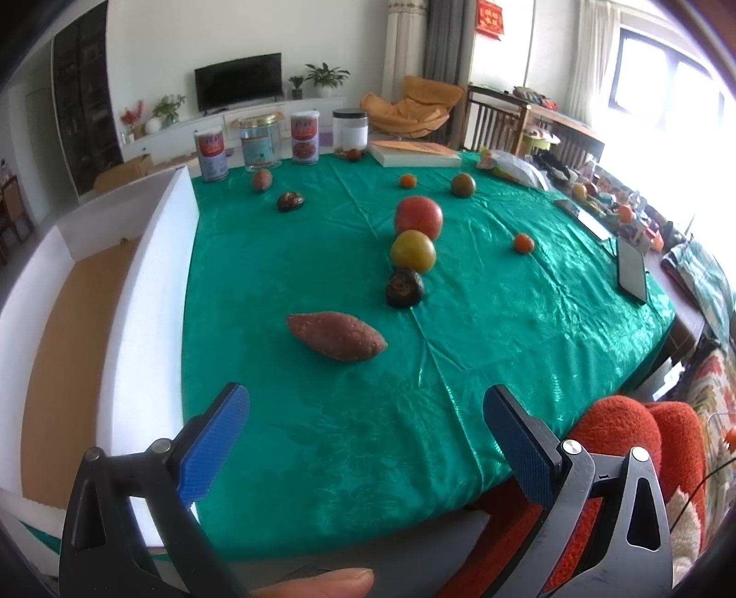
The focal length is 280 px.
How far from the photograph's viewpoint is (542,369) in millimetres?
251

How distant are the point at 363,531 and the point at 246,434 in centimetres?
12.0

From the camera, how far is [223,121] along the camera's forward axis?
206.1 cm

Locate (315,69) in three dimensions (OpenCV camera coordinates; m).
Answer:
(-0.484, -2.319, 2.064)

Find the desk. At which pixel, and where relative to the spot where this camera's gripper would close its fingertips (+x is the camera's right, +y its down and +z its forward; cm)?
(506, 322), offset (16.2, -1.4, 16.3)

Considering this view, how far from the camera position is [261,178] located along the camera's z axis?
1.501 ft

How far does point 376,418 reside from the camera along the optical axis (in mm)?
218

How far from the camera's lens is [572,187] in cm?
72.5

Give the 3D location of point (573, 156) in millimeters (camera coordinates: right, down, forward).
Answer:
(2378, -1680, 2243)

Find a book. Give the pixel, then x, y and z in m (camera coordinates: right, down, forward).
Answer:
(413, 154), at (0.114, -0.347, 0.590)

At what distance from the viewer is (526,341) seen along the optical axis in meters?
0.276

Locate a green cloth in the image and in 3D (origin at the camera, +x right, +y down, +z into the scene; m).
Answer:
[506,368], at (0.142, 0.064, 0.252)

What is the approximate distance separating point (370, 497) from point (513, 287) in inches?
11.67

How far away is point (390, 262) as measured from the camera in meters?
0.352

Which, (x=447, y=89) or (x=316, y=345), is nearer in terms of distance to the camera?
(x=316, y=345)

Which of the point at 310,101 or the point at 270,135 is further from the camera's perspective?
the point at 310,101

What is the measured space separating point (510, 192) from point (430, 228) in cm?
36.5

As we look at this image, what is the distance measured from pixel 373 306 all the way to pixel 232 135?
110.76 inches

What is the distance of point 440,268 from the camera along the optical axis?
0.349m

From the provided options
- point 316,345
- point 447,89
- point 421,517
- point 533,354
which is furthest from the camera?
point 447,89
